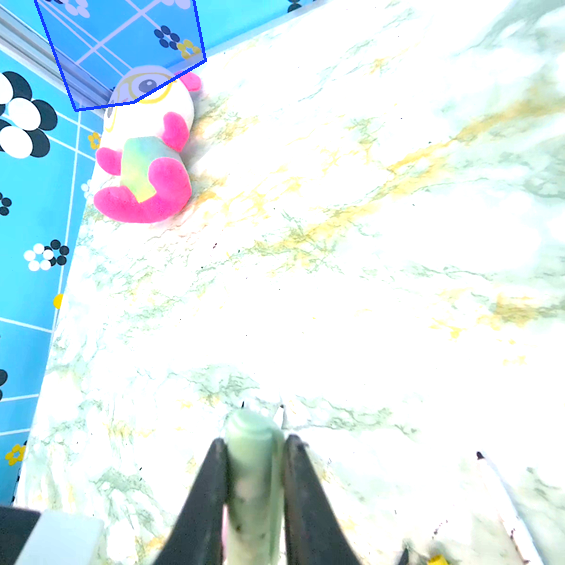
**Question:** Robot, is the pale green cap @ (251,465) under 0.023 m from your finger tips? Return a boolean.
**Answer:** True

